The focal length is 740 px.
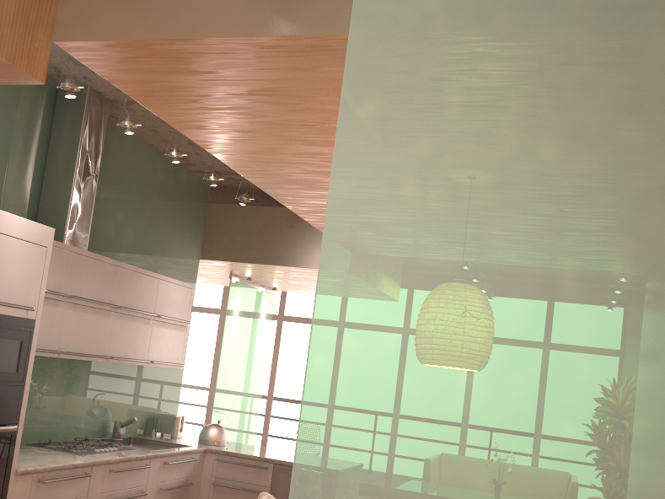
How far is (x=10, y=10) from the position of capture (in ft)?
9.06

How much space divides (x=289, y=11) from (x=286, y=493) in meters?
4.32

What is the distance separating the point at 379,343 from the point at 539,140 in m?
0.43

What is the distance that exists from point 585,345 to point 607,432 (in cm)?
14

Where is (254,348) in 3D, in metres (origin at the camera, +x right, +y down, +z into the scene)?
(-0.94, 1.20, 8.91)

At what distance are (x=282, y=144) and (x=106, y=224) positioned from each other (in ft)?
8.43

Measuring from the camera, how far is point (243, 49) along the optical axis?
282 cm

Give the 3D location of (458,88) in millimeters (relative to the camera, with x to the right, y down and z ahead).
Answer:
(219, -278, 1315)

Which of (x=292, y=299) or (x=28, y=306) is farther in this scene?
(x=292, y=299)

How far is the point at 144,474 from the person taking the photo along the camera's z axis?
5344mm

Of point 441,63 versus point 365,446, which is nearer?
point 365,446

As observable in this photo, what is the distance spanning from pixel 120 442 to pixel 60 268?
189cm

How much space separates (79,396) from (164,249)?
163cm

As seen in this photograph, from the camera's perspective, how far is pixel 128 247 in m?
6.24

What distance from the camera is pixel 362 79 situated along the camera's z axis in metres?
1.37

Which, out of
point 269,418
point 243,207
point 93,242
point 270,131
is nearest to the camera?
point 270,131

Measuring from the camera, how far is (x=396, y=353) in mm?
1254

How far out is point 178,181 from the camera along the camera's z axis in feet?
22.8

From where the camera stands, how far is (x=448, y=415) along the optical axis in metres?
1.21

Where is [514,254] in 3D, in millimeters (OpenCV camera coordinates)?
(300, 10, 1229)

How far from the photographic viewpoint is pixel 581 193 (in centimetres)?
122

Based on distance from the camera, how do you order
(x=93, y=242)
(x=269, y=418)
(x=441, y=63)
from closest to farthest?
(x=441, y=63)
(x=93, y=242)
(x=269, y=418)

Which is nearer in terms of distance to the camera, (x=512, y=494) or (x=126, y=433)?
(x=512, y=494)
